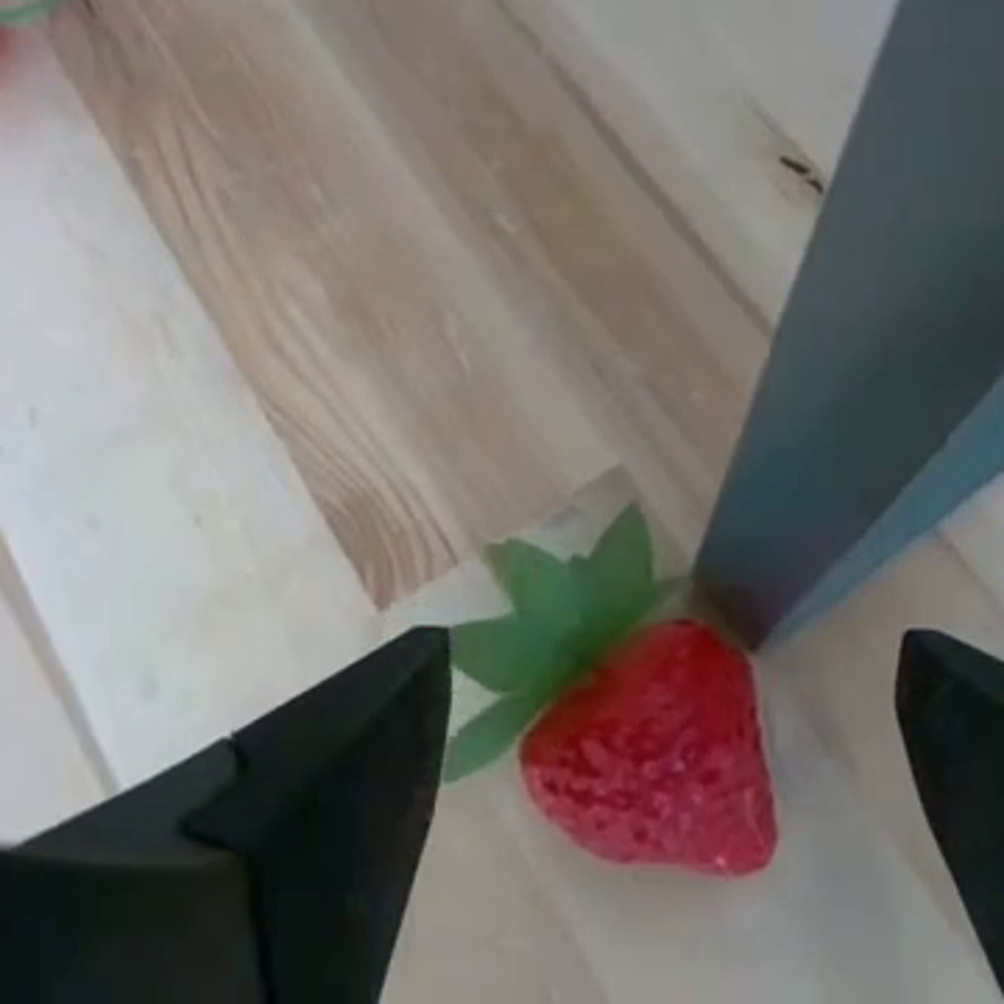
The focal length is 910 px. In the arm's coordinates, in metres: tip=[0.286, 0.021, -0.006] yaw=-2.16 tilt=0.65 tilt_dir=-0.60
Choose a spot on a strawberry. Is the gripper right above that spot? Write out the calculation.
Strawberry: at (648, 754)
Where the gripper would land: (676, 665)
Offset right in the image ≈ -0.004 m
Offset up in the image ≈ -0.011 m
Image right, in the arm's axes = (cos(yaw), sin(yaw)) = (cos(-2.16), sin(-2.16)) = (-0.556, -0.831)
Image up, in the arm's axes = (-sin(yaw), cos(yaw)) = (0.831, -0.556)
Move = offset right · image right + offset up · image up = -0.004 · (-0.556, -0.831) + (-0.011) · (0.831, -0.556) = (-0.007, 0.009) m
Target = tip + move = (0.286, 0.021) + (-0.007, 0.009) = (0.279, 0.030) m
Distance to move = √((-0.007)² + 0.009²) = 0.011 m
Lined up (within 0.02 m)? 0.011 < 0.02, so yes
